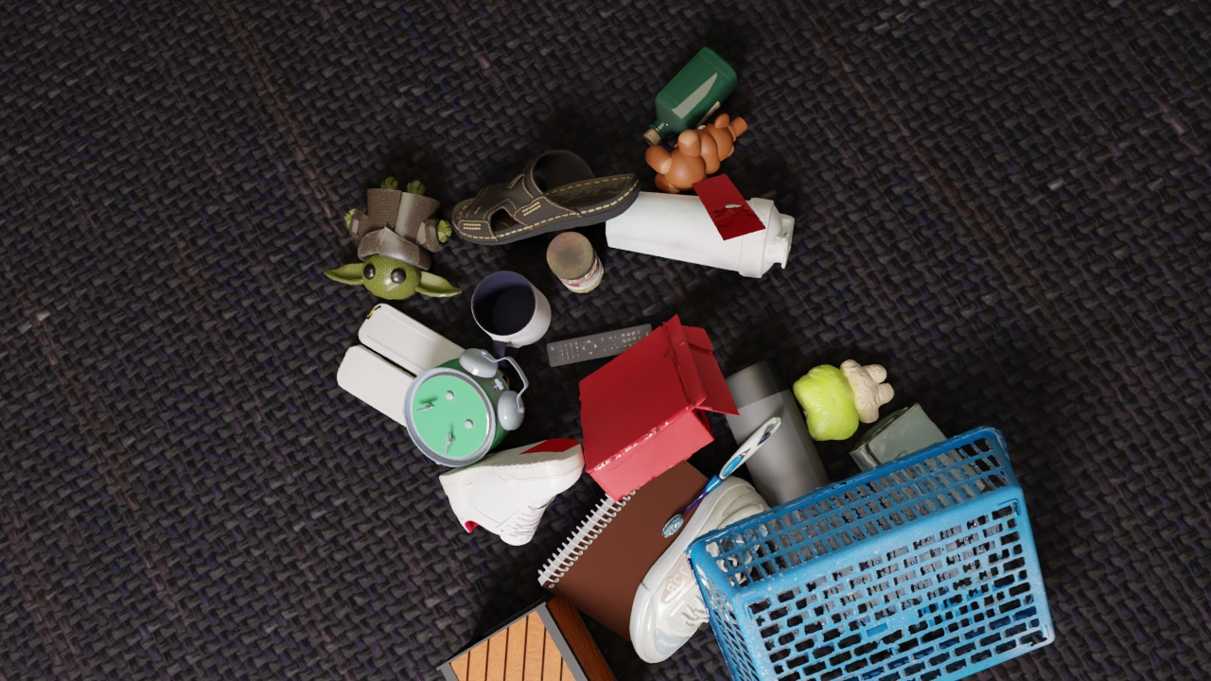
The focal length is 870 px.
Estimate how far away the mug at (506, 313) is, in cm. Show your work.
Edge pixels: (490, 274), (531, 344)
True size parallel to the image plane ≈ 9.9 cm
Size in the image = √((531 − 490)² + (344 − 274)²) = 81 px
Distance from the camera = focal length × true size / size in the image = 870 × 9.9 / 81 = 106.3 cm
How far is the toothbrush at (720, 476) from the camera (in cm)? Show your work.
Edge pixels: (779, 417), (662, 536)
True size parallel to the image plane ≈ 18.7 cm
Size in the image = √((779 − 662)² + (536 − 417)²) = 167 px
Distance from the camera = focal length × true size / size in the image = 870 × 18.7 / 167 = 97.4 cm
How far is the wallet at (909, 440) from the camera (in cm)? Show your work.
Edge pixels: (880, 420), (958, 502)
True size parallel to the image plane ≈ 13.2 cm
Size in the image = √((958 − 880)² + (502 − 420)²) = 113 px
Distance from the camera = focal length × true size / size in the image = 870 × 13.2 / 113 = 101.6 cm
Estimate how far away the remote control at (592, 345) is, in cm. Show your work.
Edge pixels: (546, 353), (649, 332)
True size parallel to the image plane ≈ 13.3 cm
Size in the image = √((649 − 546)² + (353 − 332)²) = 105 px
Distance from the camera = focal length × true size / size in the image = 870 × 13.3 / 105 = 110.2 cm
